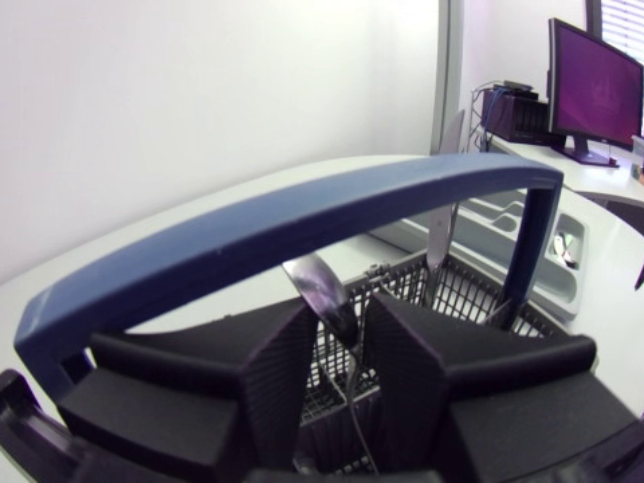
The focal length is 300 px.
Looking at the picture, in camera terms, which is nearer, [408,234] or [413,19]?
[408,234]

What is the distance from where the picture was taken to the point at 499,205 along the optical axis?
51.3cm

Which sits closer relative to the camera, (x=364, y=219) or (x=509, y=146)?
(x=364, y=219)

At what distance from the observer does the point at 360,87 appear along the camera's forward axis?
833 millimetres

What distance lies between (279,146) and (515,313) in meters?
0.678

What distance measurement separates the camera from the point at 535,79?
136.1cm

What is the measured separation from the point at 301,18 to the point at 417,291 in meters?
0.711

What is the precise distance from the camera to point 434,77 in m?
1.070

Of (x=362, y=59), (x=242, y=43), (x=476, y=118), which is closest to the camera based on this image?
(x=242, y=43)

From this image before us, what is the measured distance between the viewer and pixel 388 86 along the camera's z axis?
0.911 metres

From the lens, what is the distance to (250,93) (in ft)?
2.027

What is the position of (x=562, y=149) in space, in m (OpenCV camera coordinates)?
(1.024, -0.375, 0.953)

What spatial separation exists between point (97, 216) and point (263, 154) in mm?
417

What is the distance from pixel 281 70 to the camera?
639 millimetres

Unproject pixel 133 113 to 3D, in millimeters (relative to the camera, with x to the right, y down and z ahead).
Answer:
(-366, -234, 462)

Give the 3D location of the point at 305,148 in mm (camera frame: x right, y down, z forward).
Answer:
(-47, -250, 792)

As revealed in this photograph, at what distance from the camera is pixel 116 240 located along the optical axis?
466 millimetres

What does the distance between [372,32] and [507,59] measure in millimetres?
1332

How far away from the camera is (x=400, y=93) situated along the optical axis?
0.967 metres

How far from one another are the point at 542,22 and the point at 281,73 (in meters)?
1.810

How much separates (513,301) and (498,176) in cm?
11.8

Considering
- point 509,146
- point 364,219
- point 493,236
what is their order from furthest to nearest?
point 509,146 > point 493,236 > point 364,219

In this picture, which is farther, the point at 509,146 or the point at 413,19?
the point at 509,146
